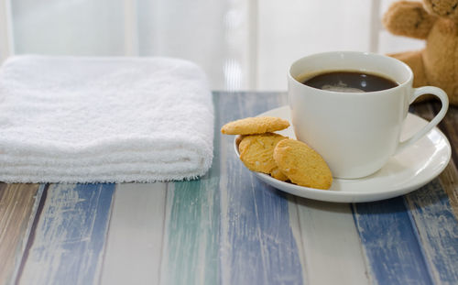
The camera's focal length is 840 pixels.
> Compute the depth of the white coffee cup at column 355, row 114 in camera coordinates. (Unit: cm) Leave out the unit.
55.0
> What's your best estimate of how long the golden brown biscuit at column 255, row 126 is (cm)? Leave out the unit.
4.6
> Give your best guess for how wide the white coffee cup at column 355, row 114 is. (Unit: cm) Leave out the unit.
8.5
> In this picture, how far from the camera is the stack of cookie at column 278, row 152 (cm)? Leave out the unit.
54.8
